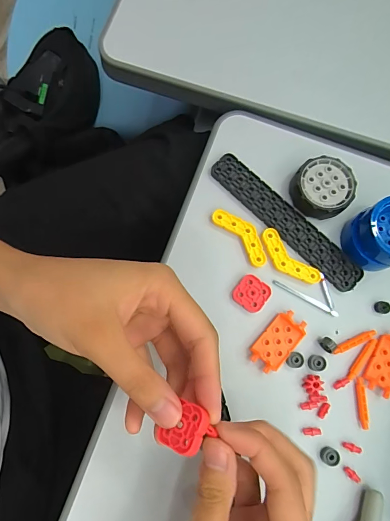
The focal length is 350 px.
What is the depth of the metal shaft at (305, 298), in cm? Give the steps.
Endpoints: (272, 280), (338, 315)
Physical span ≈ 6.0 cm
Span in the image = √((338 − 272)² + (315 − 280)²) = 75 px
Distance from the camera = focal length × physical span ÷ span in the image = 350 × 6.0 ÷ 75 = 28.0 cm
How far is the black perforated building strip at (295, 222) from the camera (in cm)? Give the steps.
Endpoints: (216, 161), (356, 284)
Physical span ≈ 15.4 cm
Span in the image = √((356 − 216)² + (284 − 161)²) = 186 px
Distance from the camera = focal length × physical span ÷ span in the image = 350 × 15.4 ÷ 186 = 29.0 cm
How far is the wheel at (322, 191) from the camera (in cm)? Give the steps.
Endpoints: (288, 187), (356, 187)
Physical span ≈ 5.6 cm
Span in the image = 356 − 288 = 68 px
Distance from the camera = focal length × physical span ÷ span in the image = 350 × 5.6 ÷ 68 = 28.8 cm
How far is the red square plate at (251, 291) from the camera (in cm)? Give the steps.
Endpoints: (237, 283), (265, 304)
Physical span ≈ 2.7 cm
Span in the image = √((265 − 237)² + (304 − 283)²) = 35 px
Distance from the camera = focal length × physical span ÷ span in the image = 350 × 2.7 ÷ 35 = 27.0 cm
